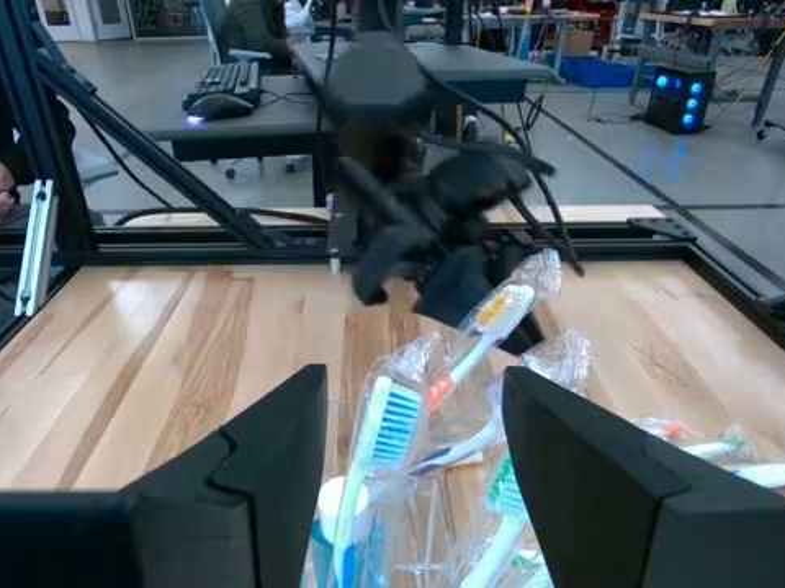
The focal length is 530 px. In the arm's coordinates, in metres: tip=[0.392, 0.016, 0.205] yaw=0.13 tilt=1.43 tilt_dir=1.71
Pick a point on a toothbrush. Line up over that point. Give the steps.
Toothbrush: pixel (394, 402)
Spot straight below the gripper: below the picture
Offset right in the picture: about -0.003 m
Offset up in the picture: about 0.042 m
Picture right, in the arm's axes = (cos(yaw), sin(yaw)) = (cos(0.13), sin(0.13)) = (0.992, 0.130)
Picture up, in the arm's axes = (-sin(yaw), cos(yaw)) = (-0.130, 0.992)
Move = offset right * picture right + offset up * picture up = -0.003 * (0.992, 0.130) + 0.042 * (-0.130, 0.992) = (-0.008, 0.041) m
Goal = tip + move = (0.392, 0.016) + (-0.008, 0.041) = (0.384, 0.057) m
Distance to move = sqrt((-0.008)^2 + 0.041^2) = 0.042 m
Lined up already (within 0.02 m)? 0.042 >= 0.02, so no
